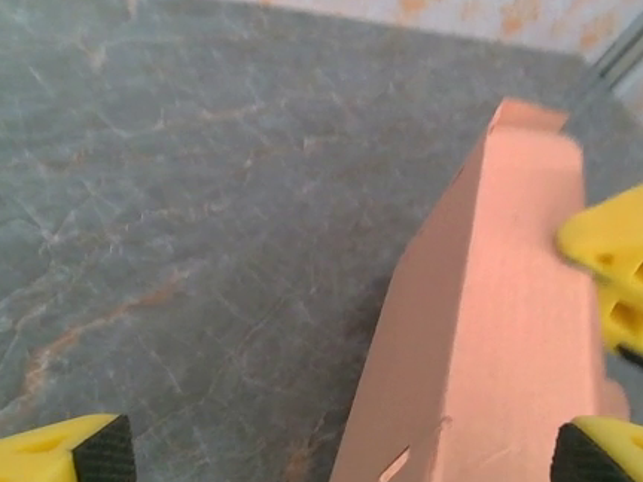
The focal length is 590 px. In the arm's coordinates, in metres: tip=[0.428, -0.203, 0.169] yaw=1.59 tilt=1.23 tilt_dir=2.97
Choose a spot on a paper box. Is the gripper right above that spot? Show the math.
Paper box: at (494, 316)
Spot straight below the gripper: below the picture
Error right in the picture ≈ 0.057 m
Error up in the picture ≈ 0.052 m
Picture right, in the arm's axes = (cos(yaw), sin(yaw)) = (cos(1.59), sin(1.59)) = (-0.019, 1.000)
Picture up, in the arm's axes = (-sin(yaw), cos(yaw)) = (-1.000, -0.019)
Move = error right × picture right + error up × picture up = 0.057 × (-0.019, 1.000) + 0.052 × (-1.000, -0.019) = (-0.053, 0.056) m
New position = tip + move = (0.428, -0.203) + (-0.053, 0.056) = (0.375, -0.147) m
Distance to move = √((-0.053)² + 0.056²) = 0.077 m
Lined up (within 0.02 m)? 0.077 ≥ 0.02, so no
